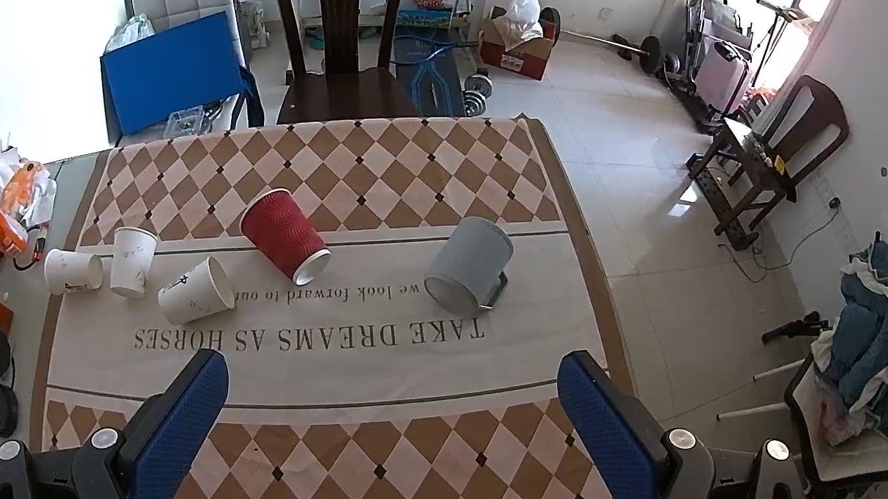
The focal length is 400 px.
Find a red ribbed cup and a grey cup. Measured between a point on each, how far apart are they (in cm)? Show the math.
Red ribbed cup: pixel (274, 224), depth ≈ 49.6 cm
Grey cup: pixel (464, 280), depth ≈ 46.4 cm
Offset across the image ≈ 24.6 cm
Depth offset = 49.6 − 46.4 = 3.2 cm
Distance = √(offset across the image² + depth offset²) = √(24.6² + 3.2²) = 24.8 cm
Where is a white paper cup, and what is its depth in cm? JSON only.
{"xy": [135, 245], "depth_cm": 48.8}
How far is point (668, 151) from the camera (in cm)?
179.6
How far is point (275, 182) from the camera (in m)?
0.628
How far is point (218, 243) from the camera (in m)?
0.564
